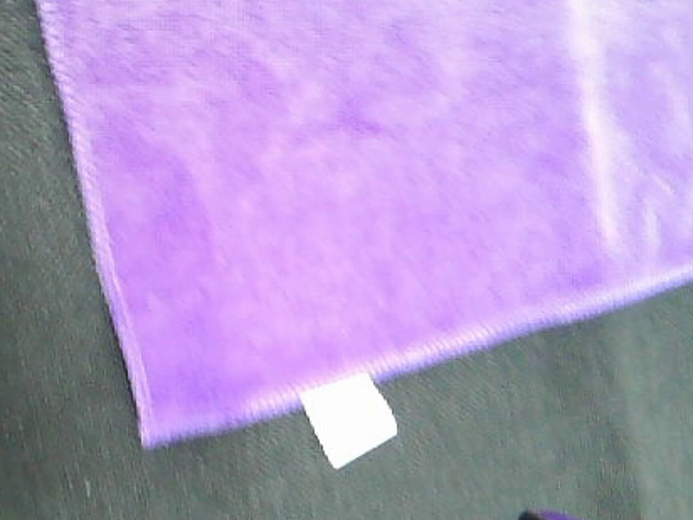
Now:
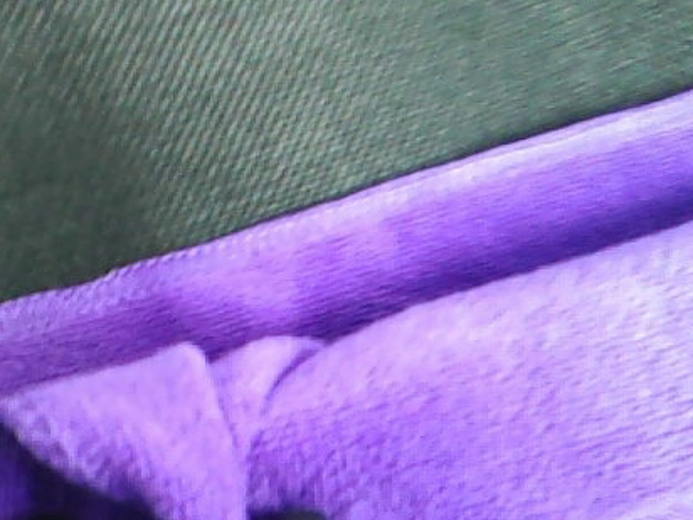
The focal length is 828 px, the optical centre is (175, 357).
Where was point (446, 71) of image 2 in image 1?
out of view
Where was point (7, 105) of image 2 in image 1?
out of view
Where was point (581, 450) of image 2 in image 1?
out of view
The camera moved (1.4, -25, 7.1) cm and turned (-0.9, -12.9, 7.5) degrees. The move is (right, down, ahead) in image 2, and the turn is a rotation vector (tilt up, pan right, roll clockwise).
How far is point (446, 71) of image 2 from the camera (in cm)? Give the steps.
Same point in image 1: out of view, so can't triangulate
Estimated depth ≈ 16.2 cm
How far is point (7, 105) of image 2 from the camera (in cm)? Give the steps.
Same point in image 1: out of view, so can't triangulate
Estimated depth ≈ 14.2 cm
